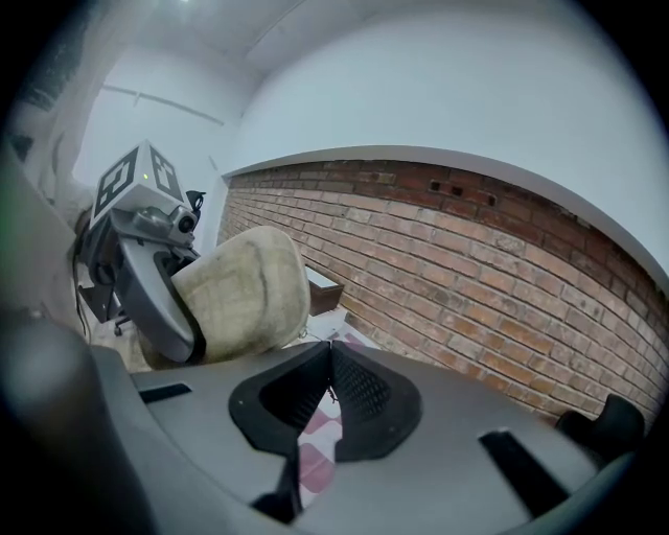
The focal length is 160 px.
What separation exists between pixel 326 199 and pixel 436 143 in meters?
0.529

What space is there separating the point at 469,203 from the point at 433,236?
0.169 m

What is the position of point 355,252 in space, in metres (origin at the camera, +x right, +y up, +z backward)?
(0.084, 0.056, -0.643)

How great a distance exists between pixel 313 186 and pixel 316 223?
224 mm

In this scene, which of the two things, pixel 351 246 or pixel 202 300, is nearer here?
pixel 202 300

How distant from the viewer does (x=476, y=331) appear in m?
0.377

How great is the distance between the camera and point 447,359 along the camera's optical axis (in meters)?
0.417

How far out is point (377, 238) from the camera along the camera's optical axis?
59.1 centimetres

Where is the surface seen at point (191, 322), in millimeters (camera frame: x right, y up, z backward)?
(-83, -33, -70)

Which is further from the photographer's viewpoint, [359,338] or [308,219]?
[308,219]

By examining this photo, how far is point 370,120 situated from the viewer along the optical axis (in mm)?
456

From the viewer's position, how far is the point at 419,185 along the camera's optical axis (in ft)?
1.636

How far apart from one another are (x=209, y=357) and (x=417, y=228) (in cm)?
59.3

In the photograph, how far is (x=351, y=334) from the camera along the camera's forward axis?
589 millimetres

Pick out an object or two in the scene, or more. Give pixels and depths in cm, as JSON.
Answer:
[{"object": "case", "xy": [241, 295], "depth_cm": 7.5}]

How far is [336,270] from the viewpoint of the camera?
0.697m

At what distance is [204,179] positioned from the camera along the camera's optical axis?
1520 mm

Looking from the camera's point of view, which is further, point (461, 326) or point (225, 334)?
point (461, 326)
